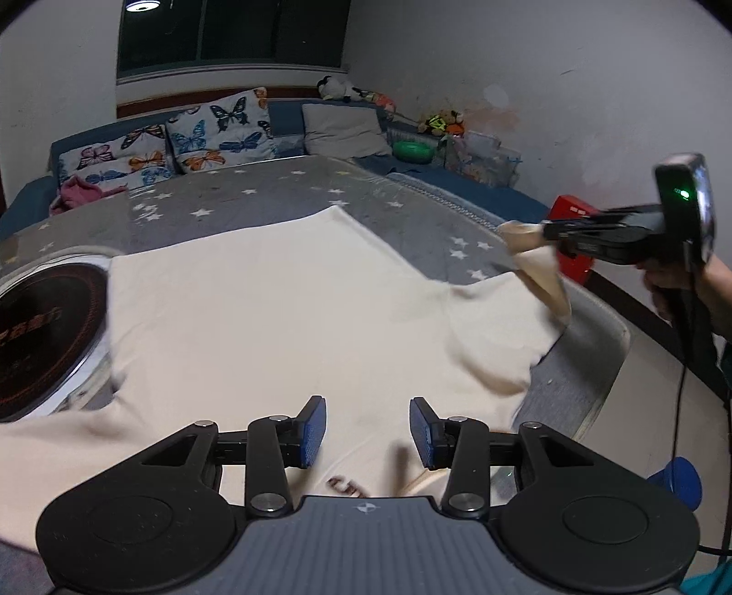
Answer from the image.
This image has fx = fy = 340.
farther object (the cream T-shirt seen at (x=275, y=311) | the grey star-patterned table cover seen at (x=256, y=202)): grey star-patterned table cover
dist the sleeve seen at (x=540, y=270) to the cream T-shirt seen at (x=275, y=311) (cm): 26.7
the sleeve seen at (x=540, y=270) range from camera (cm): 32.5
pixel (x=650, y=389) depth (from camera) (cm): 127.7
pixel (x=584, y=74) depth (from camera) (cm): 127.8
pixel (x=342, y=262) depth from viewpoint (cm): 32.5
